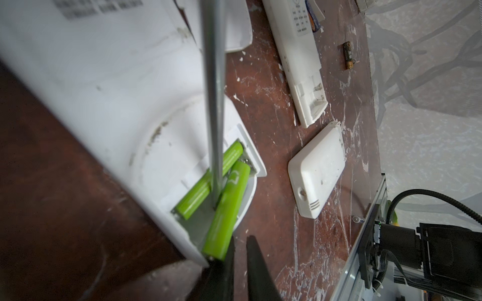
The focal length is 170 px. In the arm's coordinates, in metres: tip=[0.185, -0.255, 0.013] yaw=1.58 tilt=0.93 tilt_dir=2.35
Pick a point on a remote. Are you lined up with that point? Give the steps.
Remote: at (104, 91)
Spot straight below the gripper: (230, 244)
Error right in the picture ≈ -0.065 m
Error up in the picture ≈ 0.062 m
Picture right, in the arm's axes = (cos(yaw), sin(yaw)) = (cos(1.58), sin(1.58)) = (-0.009, 1.000)
Picture up, in the arm's axes = (-sin(yaw), cos(yaw)) = (-1.000, -0.009)
Move = error right × picture right + error up × picture up = -0.065 × (-0.009, 1.000) + 0.062 × (-1.000, -0.009) = (-0.061, -0.066) m
Goal = tip + move = (0.185, -0.255) + (-0.061, -0.066) = (0.124, -0.321) m
Distance to move = √((-0.061)² + (-0.066)²) = 0.090 m
Lined up (within 0.02 m)? 0.090 ≥ 0.02, so no
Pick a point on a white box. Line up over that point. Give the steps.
White box: at (317, 172)
Spot straight below the gripper: (230, 244)
Error right in the picture ≈ 0.084 m
Error up in the picture ≈ 0.039 m
Picture right, in the arm's axes = (cos(yaw), sin(yaw)) = (cos(1.58), sin(1.58)) = (-0.009, 1.000)
Picture up, in the arm's axes = (-sin(yaw), cos(yaw)) = (-1.000, -0.009)
Move = error right × picture right + error up × picture up = 0.084 × (-0.009, 1.000) + 0.039 × (-1.000, -0.009) = (-0.040, 0.084) m
Goal = tip + move = (0.185, -0.255) + (-0.040, 0.084) = (0.145, -0.171) m
Distance to move = √((-0.040)² + 0.084²) = 0.093 m
Lined up before moving (within 0.02 m)? 0.093 ≥ 0.02, so no
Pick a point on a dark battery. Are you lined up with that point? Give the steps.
Dark battery: at (349, 55)
Spot straight below the gripper: (230, 244)
Error right in the picture ≈ 0.267 m
Error up in the picture ≈ 0.233 m
Picture right, in the arm's axes = (cos(yaw), sin(yaw)) = (cos(1.58), sin(1.58)) = (-0.009, 1.000)
Picture up, in the arm's axes = (-sin(yaw), cos(yaw)) = (-1.000, -0.009)
Move = error right × picture right + error up × picture up = 0.267 × (-0.009, 1.000) + 0.233 × (-1.000, -0.009) = (-0.235, 0.265) m
Goal = tip + move = (0.185, -0.255) + (-0.235, 0.265) = (-0.050, 0.010) m
Distance to move = √((-0.235)² + 0.265²) = 0.354 m
Lined up (within 0.02 m)? 0.354 ≥ 0.02, so no
